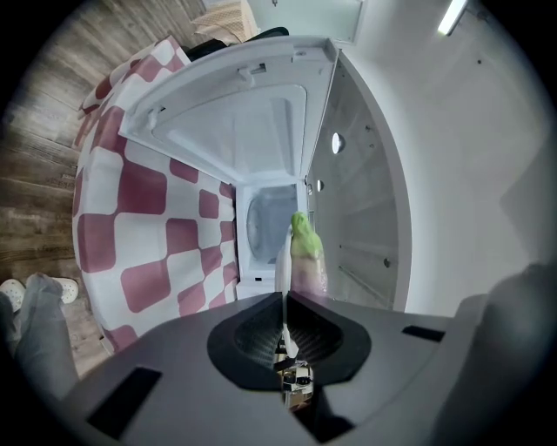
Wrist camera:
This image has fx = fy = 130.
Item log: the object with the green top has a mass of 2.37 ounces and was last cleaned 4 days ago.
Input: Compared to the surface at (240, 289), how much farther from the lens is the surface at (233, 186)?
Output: About 60 mm
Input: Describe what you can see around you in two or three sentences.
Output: A white box-like appliance stands open in front of my gripper, beside a pink-and-white checkered cloth. An object with a green top and a pale pinkish body is near the gripper's fingers. Wooden flooring and part of a person wearing light-colored shoes are visible off to one side.
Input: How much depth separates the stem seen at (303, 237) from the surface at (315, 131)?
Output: About 49 mm
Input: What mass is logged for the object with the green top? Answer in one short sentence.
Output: Its logged mass is 2.37 ounces.
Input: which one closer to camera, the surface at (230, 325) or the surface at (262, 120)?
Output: The surface at (230, 325)
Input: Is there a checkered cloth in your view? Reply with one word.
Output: Yes
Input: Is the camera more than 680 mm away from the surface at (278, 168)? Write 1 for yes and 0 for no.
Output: 0
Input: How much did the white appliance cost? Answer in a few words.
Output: Can't tell from the photo.
